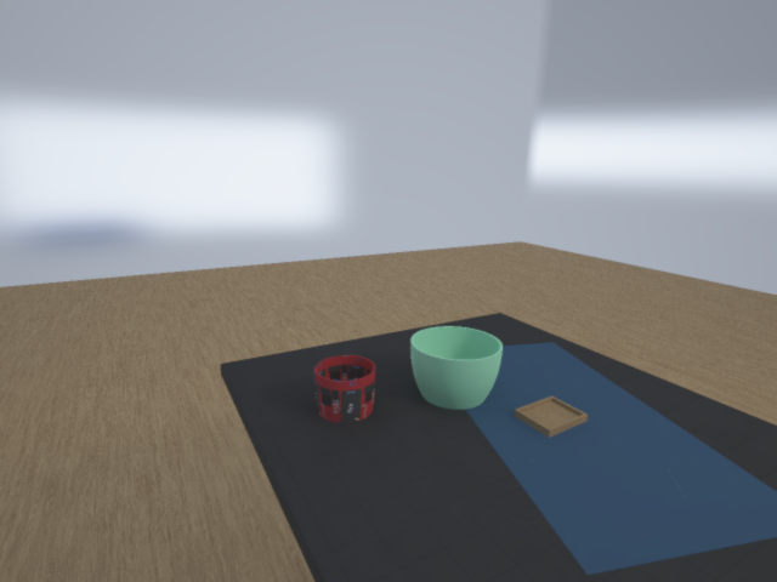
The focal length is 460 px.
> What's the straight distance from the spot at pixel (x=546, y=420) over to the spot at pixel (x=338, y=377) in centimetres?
37.5cm
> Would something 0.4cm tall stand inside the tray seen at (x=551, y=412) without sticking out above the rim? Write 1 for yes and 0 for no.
1
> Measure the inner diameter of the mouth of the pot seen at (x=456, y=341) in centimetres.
16.0cm
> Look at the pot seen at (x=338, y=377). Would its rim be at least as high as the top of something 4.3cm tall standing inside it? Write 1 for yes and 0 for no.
1
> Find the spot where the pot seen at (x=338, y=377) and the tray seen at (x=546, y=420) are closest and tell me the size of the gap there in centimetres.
24.6cm
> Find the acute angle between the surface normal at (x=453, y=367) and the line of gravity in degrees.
88 deg
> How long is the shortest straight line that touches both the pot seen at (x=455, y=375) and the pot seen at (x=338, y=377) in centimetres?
7.4cm
